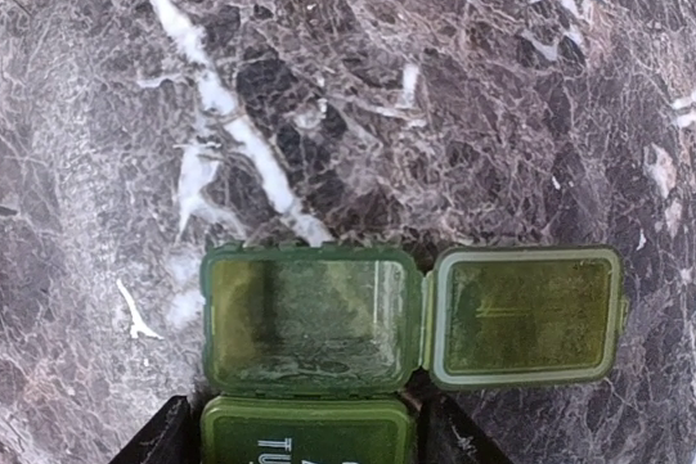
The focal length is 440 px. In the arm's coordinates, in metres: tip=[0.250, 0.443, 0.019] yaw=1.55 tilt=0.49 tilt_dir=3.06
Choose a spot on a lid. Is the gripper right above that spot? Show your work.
Lid: at (270, 450)
Going straight down, the gripper lands at: (310, 418)
Offset right in the picture ≈ -0.008 m
Offset up in the picture ≈ 0.002 m
Picture right, in the arm's axes = (cos(yaw), sin(yaw)) = (cos(1.55), sin(1.55)) = (0.021, 1.000)
Picture up, in the arm's axes = (-sin(yaw), cos(yaw)) = (-1.000, 0.021)
Move = offset right × picture right + offset up × picture up = -0.008 × (0.021, 1.000) + 0.002 × (-1.000, 0.021) = (-0.002, -0.008) m
Target = tip + move = (0.250, 0.443) + (-0.002, -0.008) = (0.248, 0.435) m
Length of the move = √((-0.002)² + (-0.008)²) = 0.008 m
Lined up (within 0.02 m)? 0.008 < 0.02, so yes
